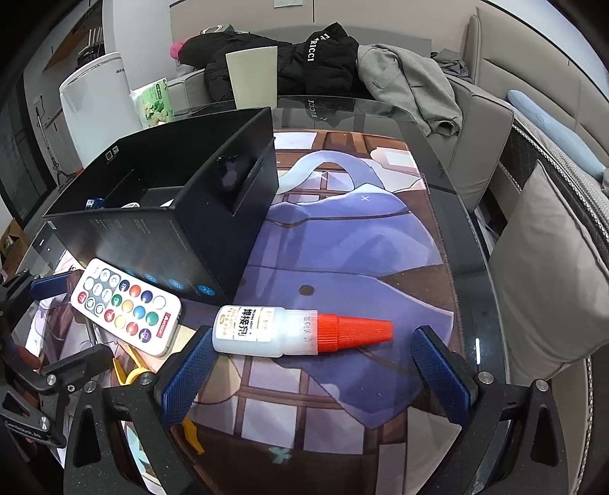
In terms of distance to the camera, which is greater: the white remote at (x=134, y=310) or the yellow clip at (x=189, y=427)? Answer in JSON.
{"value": "white remote"}
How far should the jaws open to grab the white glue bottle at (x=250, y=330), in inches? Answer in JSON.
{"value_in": 0.8}
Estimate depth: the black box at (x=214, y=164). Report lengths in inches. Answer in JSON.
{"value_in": 3.5}
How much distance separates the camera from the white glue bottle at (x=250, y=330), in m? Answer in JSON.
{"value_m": 0.100}
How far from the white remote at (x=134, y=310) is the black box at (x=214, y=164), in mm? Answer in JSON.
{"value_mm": 96}
